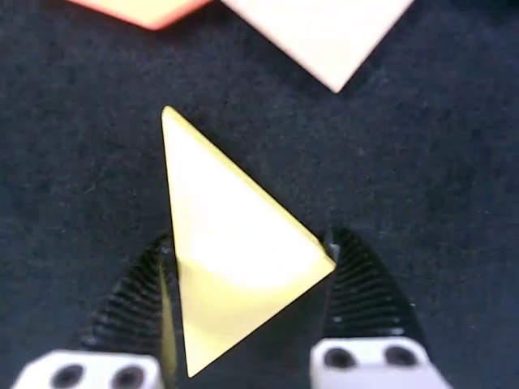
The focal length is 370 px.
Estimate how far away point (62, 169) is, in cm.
10.8
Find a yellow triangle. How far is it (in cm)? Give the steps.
Position in the image: (247, 258)
Edge pixels: (175, 242), (305, 229)
Apparent size = √((305 - 175)² + (242 - 229)²) = 131 px
Physical size ≈ 4.0 cm
Distance from the camera = focal length × physical size / apparent size = 370 × 4.0 / 131 = 11.3 cm
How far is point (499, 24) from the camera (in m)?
0.09
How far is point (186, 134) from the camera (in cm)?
9.9
